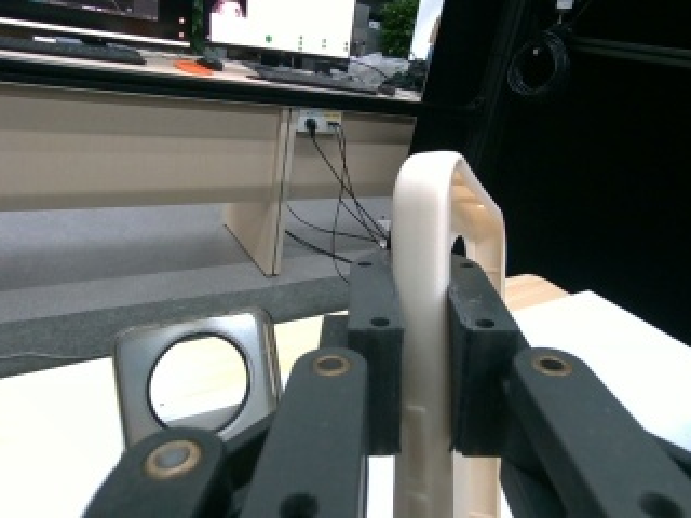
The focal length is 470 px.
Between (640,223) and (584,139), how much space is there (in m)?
0.270

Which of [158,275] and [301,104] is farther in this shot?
[158,275]

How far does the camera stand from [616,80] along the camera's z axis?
113.8cm

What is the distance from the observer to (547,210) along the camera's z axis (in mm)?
1329

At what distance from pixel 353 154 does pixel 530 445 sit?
175.3cm

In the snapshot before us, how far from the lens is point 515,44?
51.32 inches

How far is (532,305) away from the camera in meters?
0.646

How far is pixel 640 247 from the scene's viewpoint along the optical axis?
1.130 meters

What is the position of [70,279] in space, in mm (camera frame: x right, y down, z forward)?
(-978, 73, 1722)

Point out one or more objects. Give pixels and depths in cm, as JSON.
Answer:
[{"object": "cream case", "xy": [439, 216], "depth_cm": 9.2}]

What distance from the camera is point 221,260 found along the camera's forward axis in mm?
1982

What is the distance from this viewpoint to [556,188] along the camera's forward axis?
130.1 centimetres

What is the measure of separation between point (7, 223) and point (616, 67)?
2310 millimetres

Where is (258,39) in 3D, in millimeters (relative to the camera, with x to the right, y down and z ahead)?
(-327, -826, 1782)

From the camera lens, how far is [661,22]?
106.7cm

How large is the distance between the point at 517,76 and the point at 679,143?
18.24 inches

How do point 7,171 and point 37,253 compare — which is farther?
point 37,253

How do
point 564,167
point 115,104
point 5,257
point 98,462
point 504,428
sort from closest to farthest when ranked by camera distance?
point 504,428 < point 98,462 < point 564,167 < point 115,104 < point 5,257
